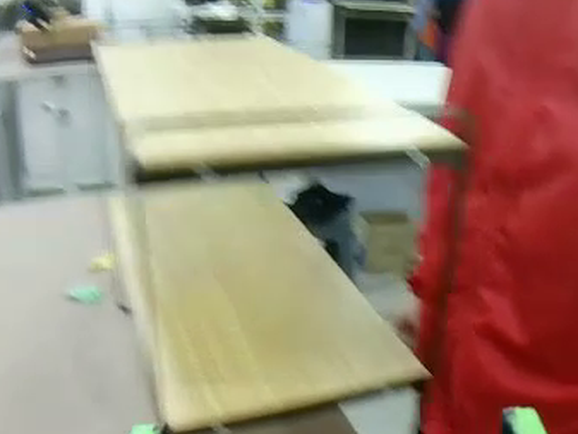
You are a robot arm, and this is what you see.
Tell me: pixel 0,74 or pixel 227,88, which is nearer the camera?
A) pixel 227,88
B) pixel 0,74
A)

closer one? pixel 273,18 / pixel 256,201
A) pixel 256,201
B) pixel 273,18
A)

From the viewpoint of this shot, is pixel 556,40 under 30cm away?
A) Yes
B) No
B)

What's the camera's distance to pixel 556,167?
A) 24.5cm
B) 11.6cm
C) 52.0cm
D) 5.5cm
C)

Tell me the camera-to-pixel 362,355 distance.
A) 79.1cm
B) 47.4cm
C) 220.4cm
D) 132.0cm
B)

